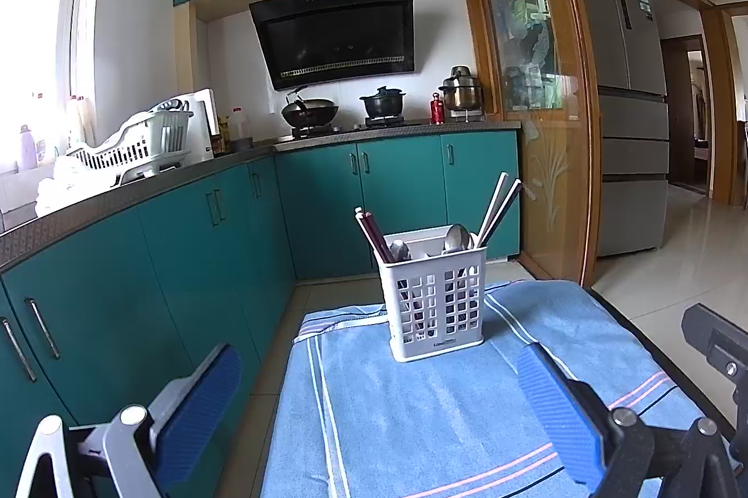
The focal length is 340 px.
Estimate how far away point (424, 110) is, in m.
2.076
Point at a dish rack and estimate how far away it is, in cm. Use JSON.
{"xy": [432, 292], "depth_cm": 44.5}
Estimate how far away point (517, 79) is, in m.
1.569
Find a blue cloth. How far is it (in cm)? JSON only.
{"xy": [420, 482], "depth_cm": 28.2}
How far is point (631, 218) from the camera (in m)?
1.627
